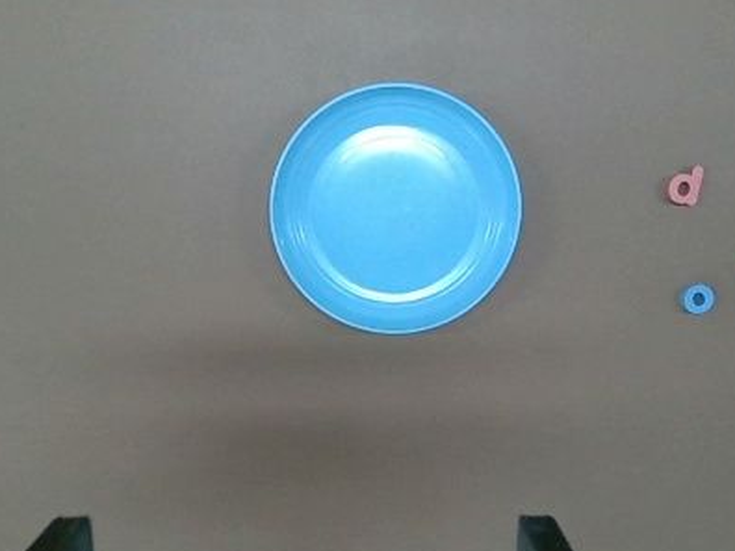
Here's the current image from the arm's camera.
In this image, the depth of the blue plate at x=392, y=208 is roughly 58.3 centimetres.
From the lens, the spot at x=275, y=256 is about 59.3 centimetres away.
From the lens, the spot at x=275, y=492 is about 62.0 centimetres away.
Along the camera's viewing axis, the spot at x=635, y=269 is 60.1 centimetres out.
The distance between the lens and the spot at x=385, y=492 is 62.2 centimetres.
